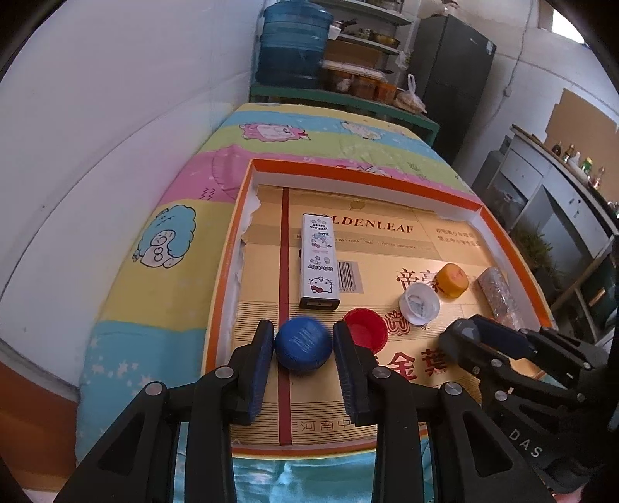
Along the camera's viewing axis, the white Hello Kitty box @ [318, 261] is 0.16 m out.
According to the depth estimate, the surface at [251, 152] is 0.30 m from the camera.
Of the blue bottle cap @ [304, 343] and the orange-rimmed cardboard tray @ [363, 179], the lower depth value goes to the blue bottle cap.
